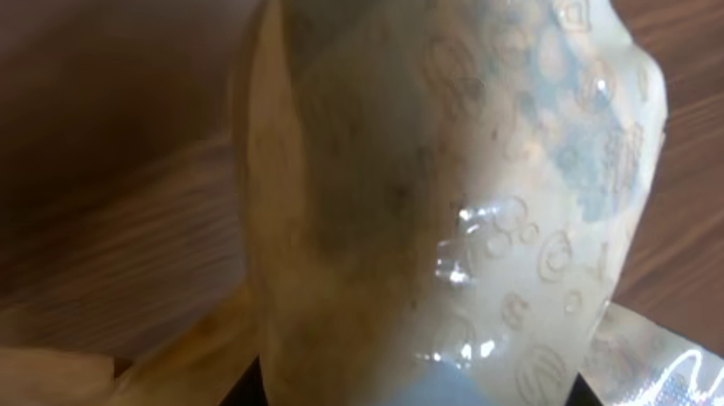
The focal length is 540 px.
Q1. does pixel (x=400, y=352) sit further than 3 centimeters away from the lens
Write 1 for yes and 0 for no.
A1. 1

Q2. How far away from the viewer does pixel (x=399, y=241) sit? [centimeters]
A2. around 6 centimeters

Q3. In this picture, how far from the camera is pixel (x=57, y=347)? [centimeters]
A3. around 25 centimeters

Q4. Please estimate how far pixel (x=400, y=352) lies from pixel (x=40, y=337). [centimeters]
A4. around 24 centimeters

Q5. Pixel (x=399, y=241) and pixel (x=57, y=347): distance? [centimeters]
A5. around 24 centimeters

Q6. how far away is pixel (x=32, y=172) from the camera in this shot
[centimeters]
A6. around 22 centimeters

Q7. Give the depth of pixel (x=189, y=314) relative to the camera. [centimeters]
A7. around 26 centimeters

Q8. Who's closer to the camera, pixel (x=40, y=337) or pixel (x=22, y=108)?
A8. pixel (x=22, y=108)

